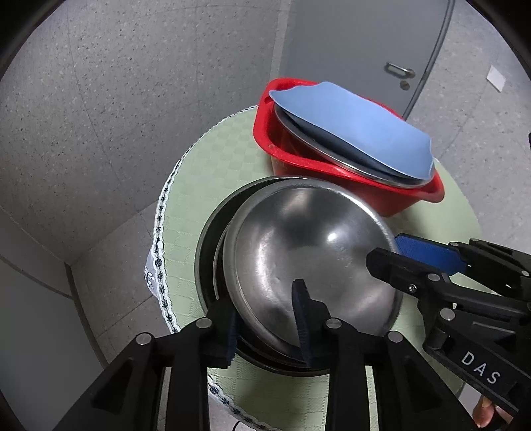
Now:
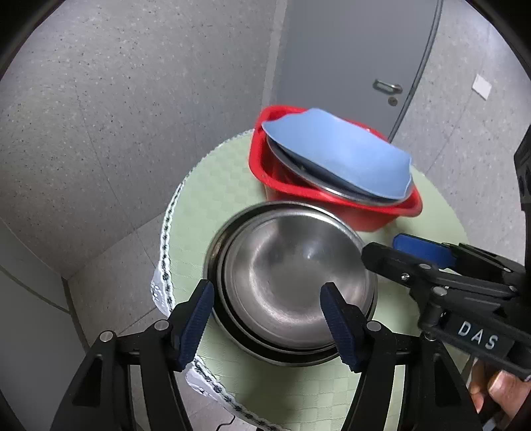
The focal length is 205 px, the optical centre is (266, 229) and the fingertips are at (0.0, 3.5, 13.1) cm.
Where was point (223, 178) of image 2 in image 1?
[226, 154]
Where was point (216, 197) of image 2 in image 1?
[218, 173]
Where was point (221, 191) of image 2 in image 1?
[224, 167]
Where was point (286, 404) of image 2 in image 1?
[289, 407]
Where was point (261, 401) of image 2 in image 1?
[261, 402]
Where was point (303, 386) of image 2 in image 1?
[309, 388]
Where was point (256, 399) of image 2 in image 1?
[254, 400]
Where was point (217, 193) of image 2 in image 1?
[219, 170]
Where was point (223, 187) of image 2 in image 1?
[226, 163]
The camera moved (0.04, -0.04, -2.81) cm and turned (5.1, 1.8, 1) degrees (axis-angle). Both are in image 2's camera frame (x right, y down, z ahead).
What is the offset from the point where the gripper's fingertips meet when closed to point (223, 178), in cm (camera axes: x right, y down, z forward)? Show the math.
Same point in image 1: (226, 154)
Lens distortion: small
Without the rotation = (226, 154) rotated by (-5.1, -1.8, -1) degrees = (219, 174)
Disparity in x = 219 - 223 = -4 px, too small to triangulate
Depth by eye ~ 28.6 cm
Right of the camera ~ -6.3 cm
Down from the camera ~ -7.4 cm
Offset = (right, down, depth) - fingertips = (-6.3, -7.4, 28.6) - (0.0, 3.5, 13.1) = (-6.3, -10.9, 15.5) cm
Is that point where the fingertips would close? no
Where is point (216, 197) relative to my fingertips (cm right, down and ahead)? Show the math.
Same point in image 1: (218, 173)
Lens distortion: small
Without the rotation = (218, 173) rotated by (-5.1, -1.8, -1) degrees = (211, 193)
Disparity in x = 211 - 216 = -5 px, too small to triangulate
Depth by eye ~ 26.5 cm
Right of the camera ~ -6.7 cm
Down from the camera ~ -4.4 cm
Offset = (right, down, depth) - fingertips = (-6.7, -4.4, 26.5) - (0.0, 3.5, 13.1) = (-6.7, -7.9, 13.4) cm
Is that point where the fingertips would close? no
